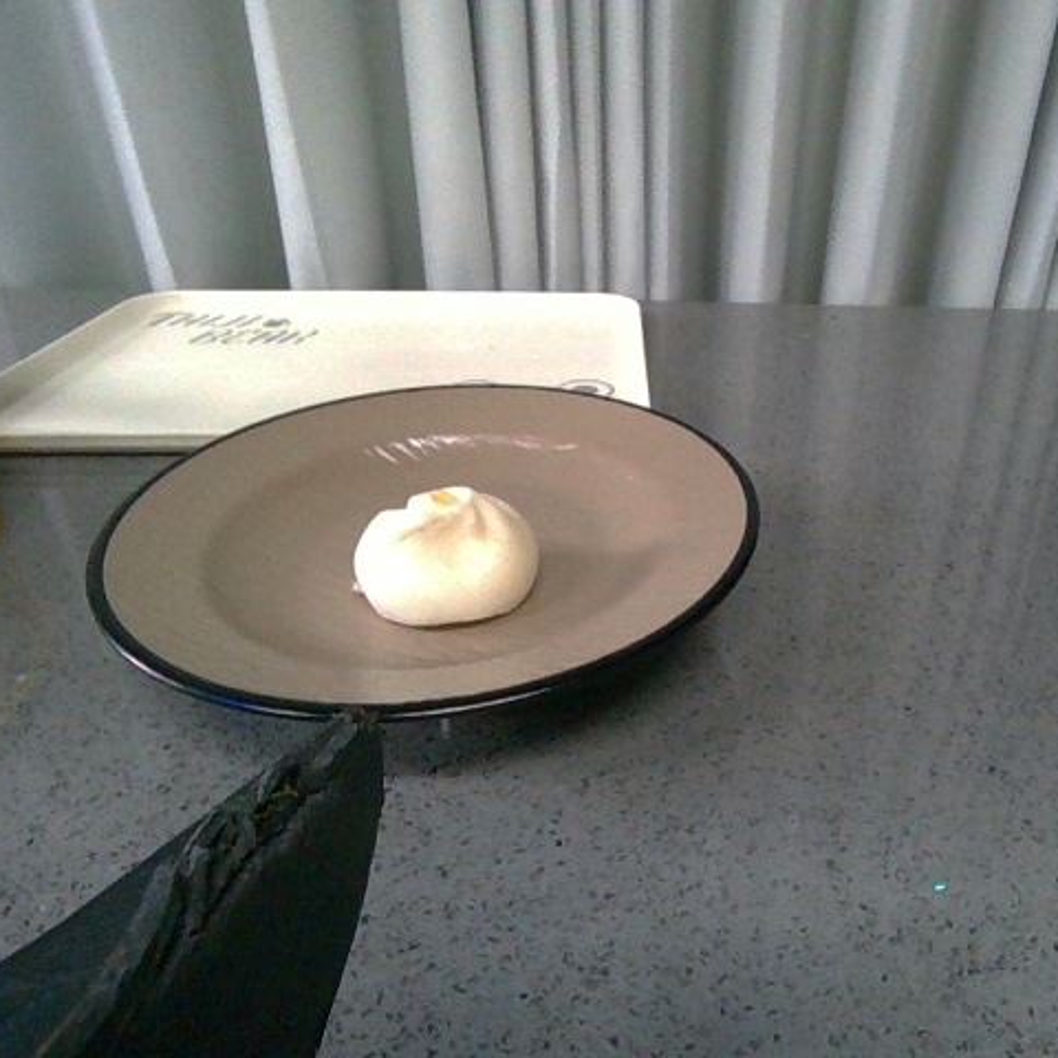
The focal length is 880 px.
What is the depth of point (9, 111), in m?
0.677
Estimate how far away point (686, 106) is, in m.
0.660
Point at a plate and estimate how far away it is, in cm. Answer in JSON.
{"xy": [234, 598], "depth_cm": 28.7}
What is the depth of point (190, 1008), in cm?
6.6
